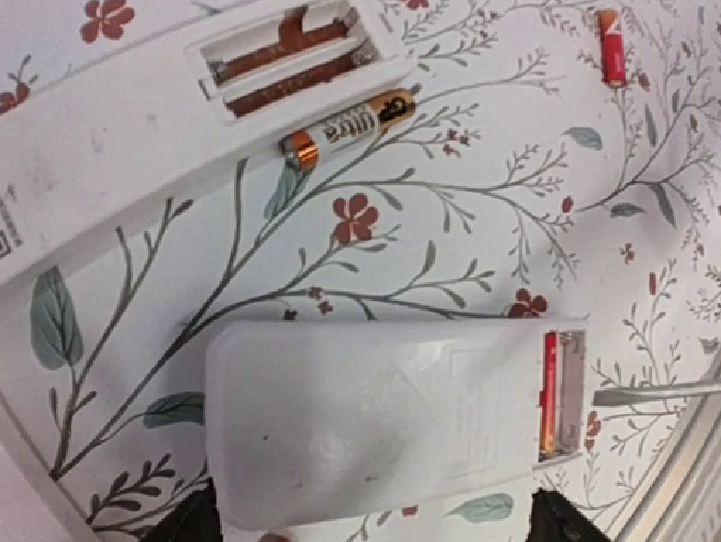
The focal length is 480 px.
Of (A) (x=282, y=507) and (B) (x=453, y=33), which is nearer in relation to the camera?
(A) (x=282, y=507)

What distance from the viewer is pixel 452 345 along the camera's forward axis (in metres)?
0.130

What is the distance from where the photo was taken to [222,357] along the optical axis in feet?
0.347

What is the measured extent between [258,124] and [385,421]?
81mm

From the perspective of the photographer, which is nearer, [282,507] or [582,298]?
[282,507]

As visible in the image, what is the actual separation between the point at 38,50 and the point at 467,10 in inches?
5.86

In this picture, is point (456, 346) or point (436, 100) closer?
point (456, 346)

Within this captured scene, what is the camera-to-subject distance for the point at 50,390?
10.4 centimetres

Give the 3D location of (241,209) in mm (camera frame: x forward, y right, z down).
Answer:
(127, -32, -17)

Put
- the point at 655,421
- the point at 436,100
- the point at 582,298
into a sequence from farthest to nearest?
1. the point at 655,421
2. the point at 582,298
3. the point at 436,100

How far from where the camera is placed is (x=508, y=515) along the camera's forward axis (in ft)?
0.523

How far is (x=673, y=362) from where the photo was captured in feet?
0.682

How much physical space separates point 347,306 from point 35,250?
3.33 inches

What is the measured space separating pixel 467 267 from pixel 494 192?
1.16 inches

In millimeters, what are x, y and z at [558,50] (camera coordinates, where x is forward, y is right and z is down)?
(184, 86, -97)

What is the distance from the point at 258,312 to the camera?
0.128 m

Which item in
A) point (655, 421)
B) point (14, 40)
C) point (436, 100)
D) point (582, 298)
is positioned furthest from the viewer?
point (655, 421)

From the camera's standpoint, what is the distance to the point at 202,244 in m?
0.123

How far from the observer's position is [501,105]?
167mm

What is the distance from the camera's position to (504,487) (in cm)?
15.9

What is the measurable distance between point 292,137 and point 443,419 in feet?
0.287

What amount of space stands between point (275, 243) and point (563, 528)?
0.099 m

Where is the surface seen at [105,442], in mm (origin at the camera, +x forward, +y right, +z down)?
(109, -67, 45)
